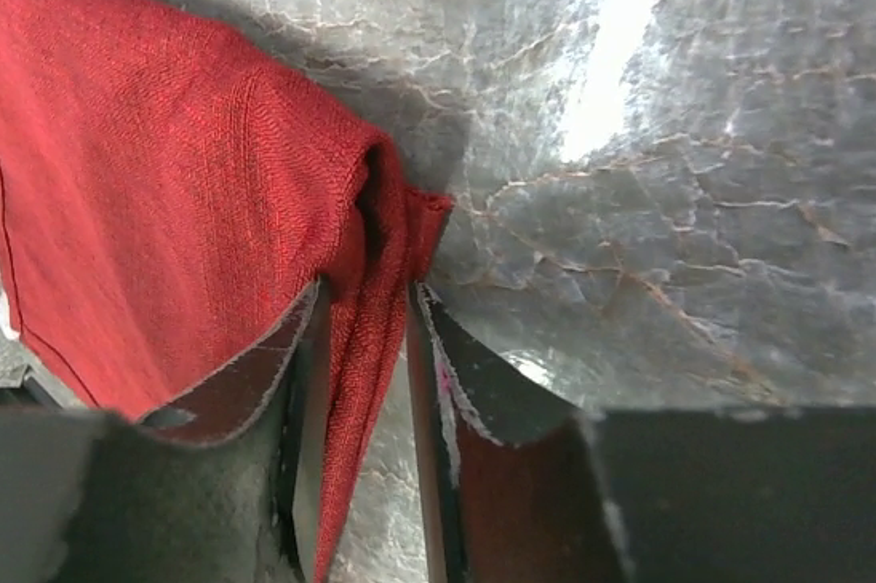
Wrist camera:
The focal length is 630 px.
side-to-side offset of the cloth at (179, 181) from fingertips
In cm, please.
5.5 cm to the left.
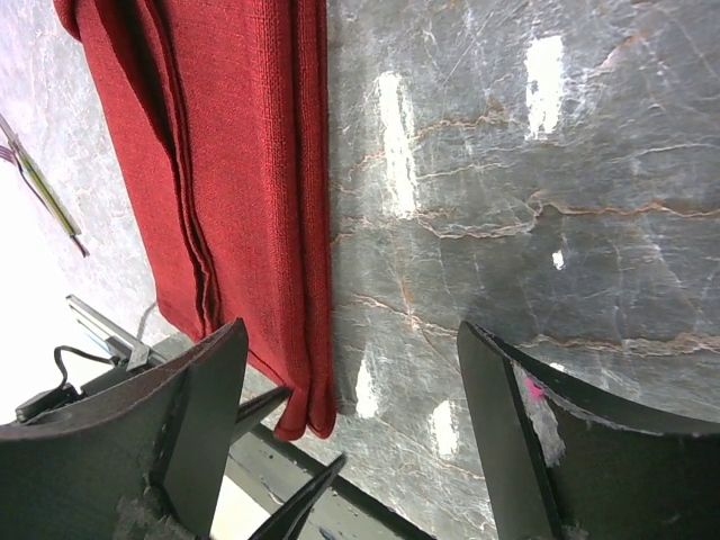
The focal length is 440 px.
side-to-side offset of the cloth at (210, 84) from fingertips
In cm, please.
5.8 cm to the left.
